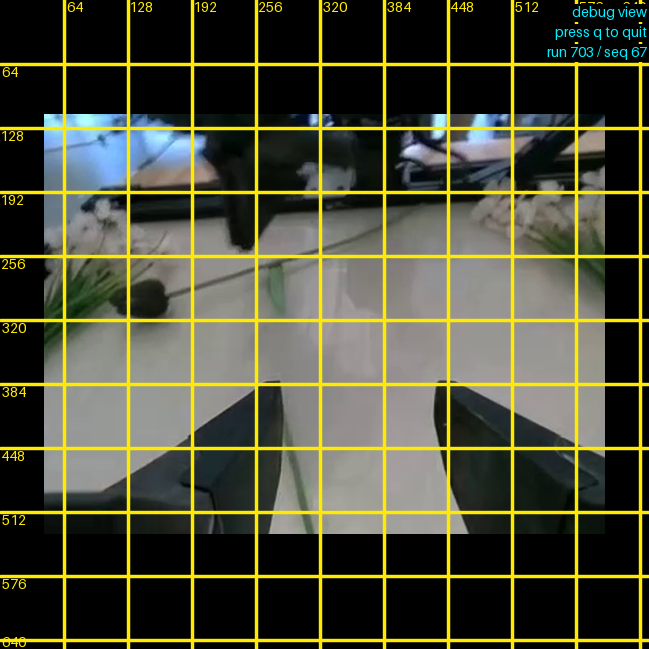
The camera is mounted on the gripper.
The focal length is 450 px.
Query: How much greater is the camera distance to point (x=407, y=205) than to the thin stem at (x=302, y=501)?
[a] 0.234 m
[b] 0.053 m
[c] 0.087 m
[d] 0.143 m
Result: a
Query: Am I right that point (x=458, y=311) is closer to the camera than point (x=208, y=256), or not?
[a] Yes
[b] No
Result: a
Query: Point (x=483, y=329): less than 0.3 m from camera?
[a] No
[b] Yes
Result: a
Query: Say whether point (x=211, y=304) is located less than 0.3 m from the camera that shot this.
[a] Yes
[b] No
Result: b
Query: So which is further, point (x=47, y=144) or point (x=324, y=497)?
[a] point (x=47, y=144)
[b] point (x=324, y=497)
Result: a
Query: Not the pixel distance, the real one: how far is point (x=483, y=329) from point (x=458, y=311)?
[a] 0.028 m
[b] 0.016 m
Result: a
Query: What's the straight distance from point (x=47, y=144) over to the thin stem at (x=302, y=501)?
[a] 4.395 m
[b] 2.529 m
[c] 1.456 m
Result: a
